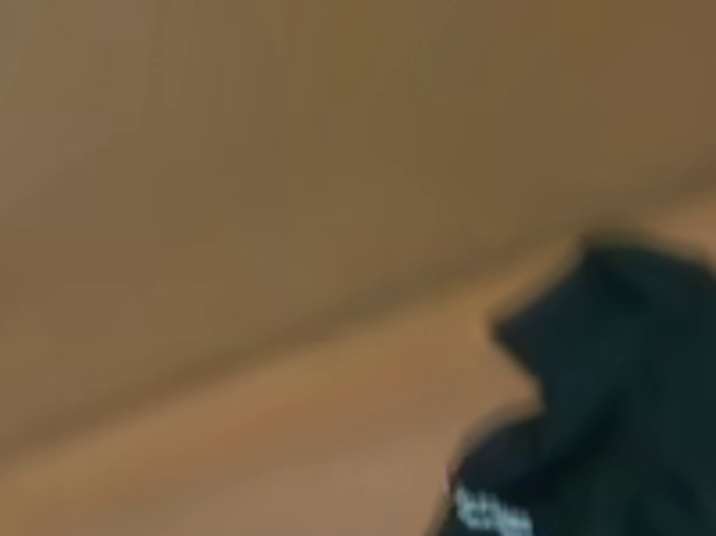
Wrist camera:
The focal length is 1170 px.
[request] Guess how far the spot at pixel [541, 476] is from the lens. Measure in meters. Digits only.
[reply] 0.78
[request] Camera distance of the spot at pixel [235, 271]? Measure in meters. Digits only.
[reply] 0.89
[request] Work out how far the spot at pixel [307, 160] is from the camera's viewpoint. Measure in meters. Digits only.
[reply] 0.85
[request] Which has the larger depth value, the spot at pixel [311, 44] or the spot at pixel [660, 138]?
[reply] spot at pixel [660, 138]
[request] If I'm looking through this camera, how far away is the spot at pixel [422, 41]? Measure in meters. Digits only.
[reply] 0.82
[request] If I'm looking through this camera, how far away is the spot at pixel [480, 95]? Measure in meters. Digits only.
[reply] 0.87
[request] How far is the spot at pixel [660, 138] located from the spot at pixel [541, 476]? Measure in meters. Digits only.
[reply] 0.31
